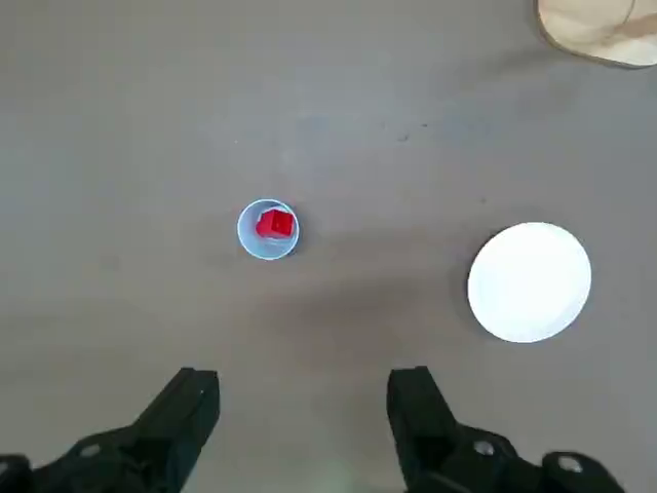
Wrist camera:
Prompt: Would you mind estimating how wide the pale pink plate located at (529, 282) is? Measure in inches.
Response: 7.3 inches.

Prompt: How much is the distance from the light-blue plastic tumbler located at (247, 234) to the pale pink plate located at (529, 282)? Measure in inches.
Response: 16.4 inches.

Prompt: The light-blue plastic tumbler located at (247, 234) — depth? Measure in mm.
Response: 530 millimeters.

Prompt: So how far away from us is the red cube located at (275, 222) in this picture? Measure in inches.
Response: 21.2 inches.

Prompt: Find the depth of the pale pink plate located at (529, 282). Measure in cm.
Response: 58.9 centimeters.

